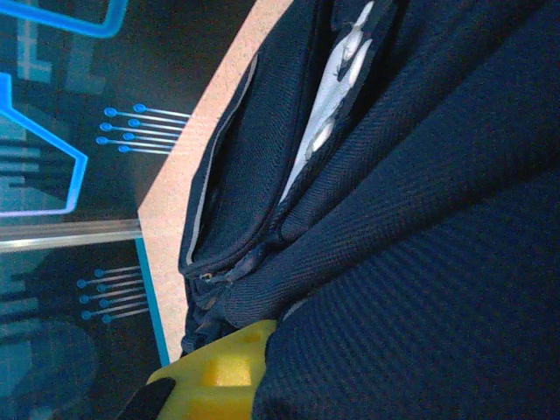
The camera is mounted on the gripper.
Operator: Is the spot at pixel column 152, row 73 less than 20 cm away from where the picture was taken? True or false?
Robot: False.
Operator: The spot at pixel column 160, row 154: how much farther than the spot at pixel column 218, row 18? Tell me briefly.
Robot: 22 cm farther.
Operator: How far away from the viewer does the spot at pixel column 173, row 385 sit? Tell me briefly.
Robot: Maybe 6 cm.
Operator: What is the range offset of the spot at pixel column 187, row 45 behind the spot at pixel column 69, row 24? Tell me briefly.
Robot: About 7 cm further away.
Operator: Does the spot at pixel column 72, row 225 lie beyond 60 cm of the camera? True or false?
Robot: True.
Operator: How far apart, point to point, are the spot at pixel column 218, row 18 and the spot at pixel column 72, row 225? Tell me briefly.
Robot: ~61 cm
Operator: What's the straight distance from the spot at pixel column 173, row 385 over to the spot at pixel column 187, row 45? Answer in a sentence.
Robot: The distance is about 48 cm.
